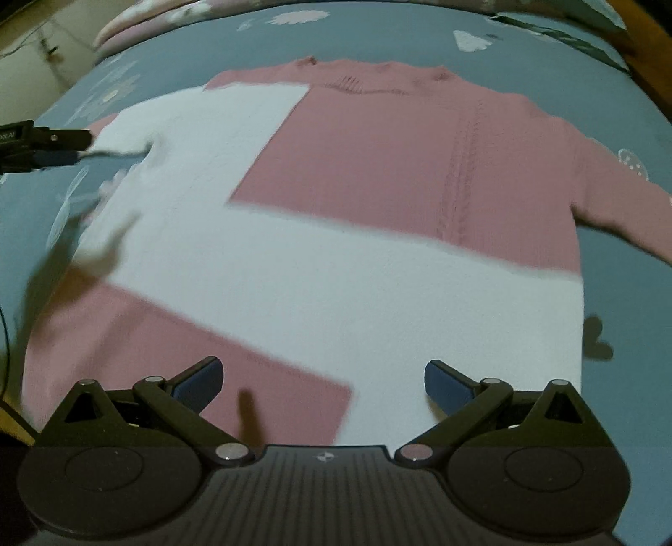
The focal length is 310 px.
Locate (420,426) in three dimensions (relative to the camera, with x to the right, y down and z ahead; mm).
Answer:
(50, 74, 152)

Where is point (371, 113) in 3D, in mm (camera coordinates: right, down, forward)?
(44, -175, 276)

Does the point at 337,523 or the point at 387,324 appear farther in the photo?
the point at 387,324

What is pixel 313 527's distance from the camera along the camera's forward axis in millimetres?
37

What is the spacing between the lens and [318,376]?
6.74 inches

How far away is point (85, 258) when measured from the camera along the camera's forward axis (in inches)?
9.45

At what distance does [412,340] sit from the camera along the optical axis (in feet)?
0.570

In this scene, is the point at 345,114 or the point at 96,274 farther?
the point at 345,114

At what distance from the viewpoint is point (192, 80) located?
1.309 ft

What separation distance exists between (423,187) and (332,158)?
8.1 centimetres

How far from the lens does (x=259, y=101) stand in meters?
0.316

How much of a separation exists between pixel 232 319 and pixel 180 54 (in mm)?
706

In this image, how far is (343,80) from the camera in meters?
0.312

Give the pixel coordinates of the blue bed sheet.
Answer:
(609, 105)

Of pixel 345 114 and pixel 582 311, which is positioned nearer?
pixel 582 311

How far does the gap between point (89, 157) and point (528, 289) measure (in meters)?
0.566

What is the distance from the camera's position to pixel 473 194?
0.214 metres

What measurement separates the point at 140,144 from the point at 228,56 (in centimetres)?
27.2
